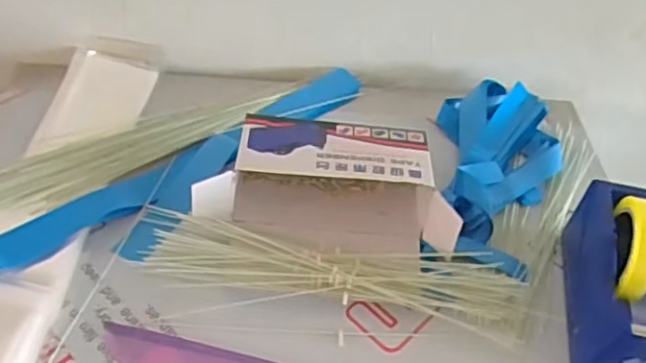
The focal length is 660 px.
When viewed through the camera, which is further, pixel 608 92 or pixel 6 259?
pixel 608 92

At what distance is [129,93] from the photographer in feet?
2.764

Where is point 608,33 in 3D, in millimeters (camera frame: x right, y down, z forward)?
(395, -206, 909)

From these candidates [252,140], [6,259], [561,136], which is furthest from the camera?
[561,136]

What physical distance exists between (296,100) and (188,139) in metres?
0.157

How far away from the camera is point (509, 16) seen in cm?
89.3

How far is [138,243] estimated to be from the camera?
684 millimetres

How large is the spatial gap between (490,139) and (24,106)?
0.598 m

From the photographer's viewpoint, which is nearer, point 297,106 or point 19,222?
point 19,222

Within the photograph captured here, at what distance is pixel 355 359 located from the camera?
0.620m

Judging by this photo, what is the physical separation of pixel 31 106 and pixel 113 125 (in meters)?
0.124

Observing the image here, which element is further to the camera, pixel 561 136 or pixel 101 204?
pixel 561 136

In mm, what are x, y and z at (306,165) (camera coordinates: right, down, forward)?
(-18, -17, 688)

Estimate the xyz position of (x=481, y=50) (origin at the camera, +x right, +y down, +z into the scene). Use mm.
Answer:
(221, -184, 918)

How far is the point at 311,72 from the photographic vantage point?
930 mm

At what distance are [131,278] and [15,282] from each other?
0.344ft

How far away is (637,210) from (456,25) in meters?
0.387

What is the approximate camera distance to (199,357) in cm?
61.0

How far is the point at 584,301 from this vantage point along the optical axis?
0.630 m

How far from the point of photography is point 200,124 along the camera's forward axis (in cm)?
83.4

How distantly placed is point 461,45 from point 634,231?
39.7 centimetres

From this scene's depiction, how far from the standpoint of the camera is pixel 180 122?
2.731ft

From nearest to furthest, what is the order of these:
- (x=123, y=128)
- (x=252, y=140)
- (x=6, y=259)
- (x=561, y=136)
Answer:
(x=6, y=259)
(x=252, y=140)
(x=123, y=128)
(x=561, y=136)
